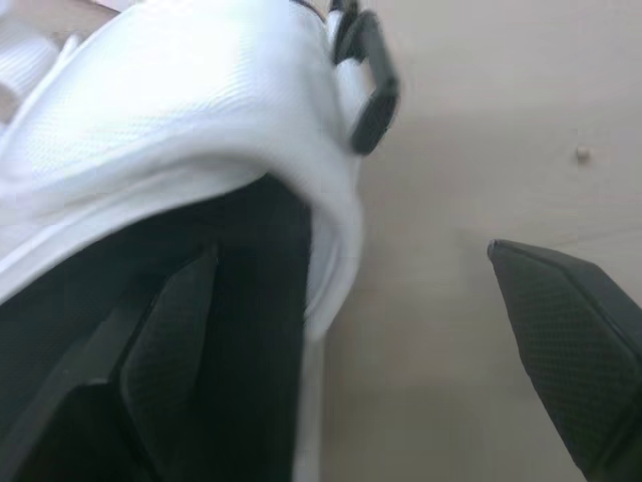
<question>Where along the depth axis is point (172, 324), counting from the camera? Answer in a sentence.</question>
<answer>The distance between the lens and point (172, 324) is 2.9 inches.</answer>
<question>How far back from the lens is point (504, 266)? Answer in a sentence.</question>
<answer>The scene depth at point (504, 266) is 3.8 inches.</answer>
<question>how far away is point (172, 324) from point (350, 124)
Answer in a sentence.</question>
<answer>The distance of point (350, 124) from point (172, 324) is about 2.1 inches.</answer>
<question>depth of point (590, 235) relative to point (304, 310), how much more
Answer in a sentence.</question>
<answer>Depth-wise, point (590, 235) exceeds point (304, 310) by 1.0 inches.</answer>
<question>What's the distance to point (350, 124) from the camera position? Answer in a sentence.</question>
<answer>The distance from the camera to point (350, 124) is 3.4 inches.</answer>
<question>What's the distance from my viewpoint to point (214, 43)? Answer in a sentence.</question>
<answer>Looking through the camera, point (214, 43) is about 3.5 inches away.</answer>
